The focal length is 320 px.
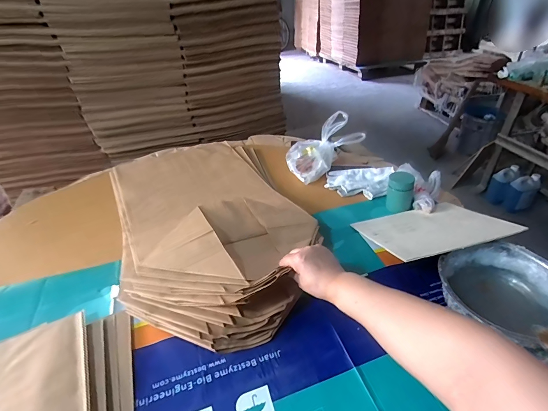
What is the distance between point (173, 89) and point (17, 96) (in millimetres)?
497

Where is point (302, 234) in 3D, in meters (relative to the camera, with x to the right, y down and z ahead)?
(0.062, 0.059, 0.651)

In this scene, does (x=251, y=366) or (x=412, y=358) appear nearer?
(x=412, y=358)

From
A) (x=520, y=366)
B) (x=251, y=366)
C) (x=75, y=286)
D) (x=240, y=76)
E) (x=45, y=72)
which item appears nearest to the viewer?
(x=520, y=366)

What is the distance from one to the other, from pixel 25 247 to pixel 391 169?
3.167ft

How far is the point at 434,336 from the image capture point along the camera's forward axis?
0.308 m

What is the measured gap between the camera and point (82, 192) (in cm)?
95.8

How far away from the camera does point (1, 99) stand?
1.148 meters

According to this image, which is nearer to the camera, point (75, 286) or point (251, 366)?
point (251, 366)

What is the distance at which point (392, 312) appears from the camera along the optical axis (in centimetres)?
35.9

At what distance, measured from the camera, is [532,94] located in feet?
5.082

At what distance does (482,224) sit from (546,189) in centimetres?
158.1

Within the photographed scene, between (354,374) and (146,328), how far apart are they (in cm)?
35.5

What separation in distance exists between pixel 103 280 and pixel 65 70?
0.818 metres

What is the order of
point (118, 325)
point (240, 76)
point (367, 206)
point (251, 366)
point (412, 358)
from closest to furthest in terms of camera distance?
point (412, 358), point (251, 366), point (118, 325), point (367, 206), point (240, 76)

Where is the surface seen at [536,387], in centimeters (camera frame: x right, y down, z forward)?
(20.8, 14.4, 23.1)

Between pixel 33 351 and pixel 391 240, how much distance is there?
0.637m

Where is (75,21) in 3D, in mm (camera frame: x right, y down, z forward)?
(-611, -570, 1050)

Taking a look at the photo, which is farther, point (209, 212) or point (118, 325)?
point (209, 212)

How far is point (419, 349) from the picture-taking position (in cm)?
31.8

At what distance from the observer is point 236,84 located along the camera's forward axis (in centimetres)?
131.5

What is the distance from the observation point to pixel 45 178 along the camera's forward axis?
1.340 metres

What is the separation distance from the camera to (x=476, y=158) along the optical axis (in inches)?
80.15
